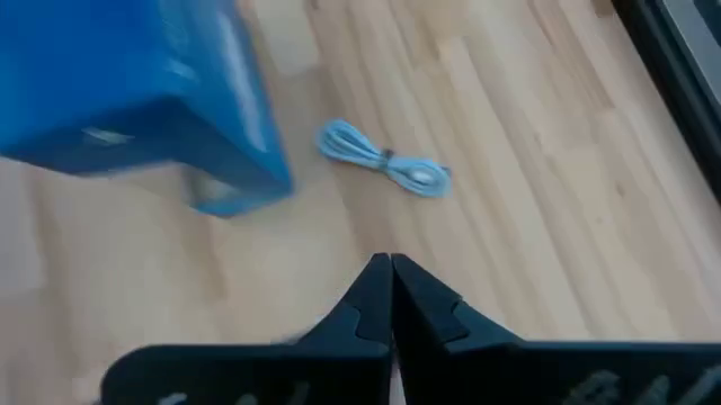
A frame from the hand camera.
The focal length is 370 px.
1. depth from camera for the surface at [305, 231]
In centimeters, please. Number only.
29.5
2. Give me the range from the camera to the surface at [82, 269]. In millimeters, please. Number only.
297
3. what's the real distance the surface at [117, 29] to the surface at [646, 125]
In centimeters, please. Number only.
36.5
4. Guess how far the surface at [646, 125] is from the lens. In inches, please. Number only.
11.8
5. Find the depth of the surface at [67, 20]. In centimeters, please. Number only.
12.2
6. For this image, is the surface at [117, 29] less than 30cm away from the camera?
Yes
